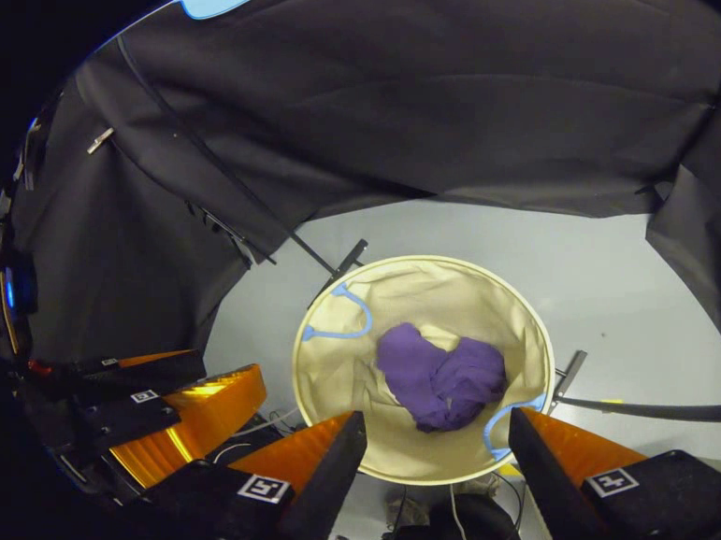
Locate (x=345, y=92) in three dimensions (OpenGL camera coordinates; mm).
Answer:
(-66, 482, -607)

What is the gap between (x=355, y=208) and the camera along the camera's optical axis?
1088mm

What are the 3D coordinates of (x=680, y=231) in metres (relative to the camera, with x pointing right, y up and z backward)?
(0.998, 0.168, -0.529)

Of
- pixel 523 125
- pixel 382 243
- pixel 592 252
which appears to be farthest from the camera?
pixel 382 243

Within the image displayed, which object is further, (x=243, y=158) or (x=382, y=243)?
(x=382, y=243)

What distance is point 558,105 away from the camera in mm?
481

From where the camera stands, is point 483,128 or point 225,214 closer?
point 483,128

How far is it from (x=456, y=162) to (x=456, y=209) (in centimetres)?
25.1

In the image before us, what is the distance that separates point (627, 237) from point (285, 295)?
4.166 ft

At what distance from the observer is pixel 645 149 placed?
0.493 metres

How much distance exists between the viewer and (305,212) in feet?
3.560

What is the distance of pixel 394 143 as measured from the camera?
2.415 feet

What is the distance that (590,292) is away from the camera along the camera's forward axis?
0.698m

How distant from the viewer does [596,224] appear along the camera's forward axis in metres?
0.758

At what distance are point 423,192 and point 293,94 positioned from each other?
57.9cm

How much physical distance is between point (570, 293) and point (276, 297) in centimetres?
104.6

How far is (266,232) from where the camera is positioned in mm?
1162

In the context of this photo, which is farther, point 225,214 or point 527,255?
point 225,214

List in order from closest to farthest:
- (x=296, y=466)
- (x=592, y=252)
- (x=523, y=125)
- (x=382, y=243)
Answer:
(x=296, y=466) → (x=523, y=125) → (x=592, y=252) → (x=382, y=243)

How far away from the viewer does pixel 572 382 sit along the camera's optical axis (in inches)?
24.58

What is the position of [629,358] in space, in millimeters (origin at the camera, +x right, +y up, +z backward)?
(767, -297, -569)

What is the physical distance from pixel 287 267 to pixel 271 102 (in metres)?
0.707

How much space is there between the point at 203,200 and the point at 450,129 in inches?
33.91
